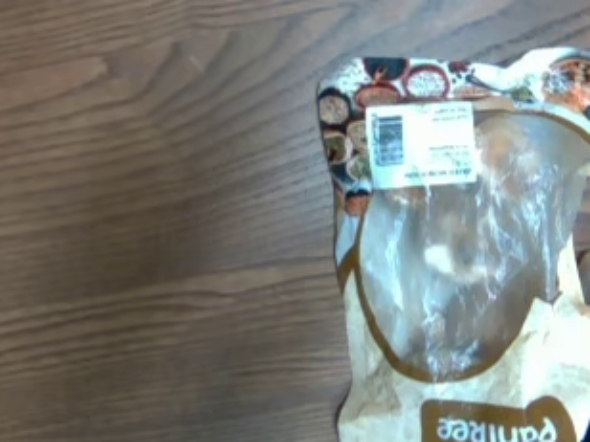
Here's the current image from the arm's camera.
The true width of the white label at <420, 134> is 47 mm.
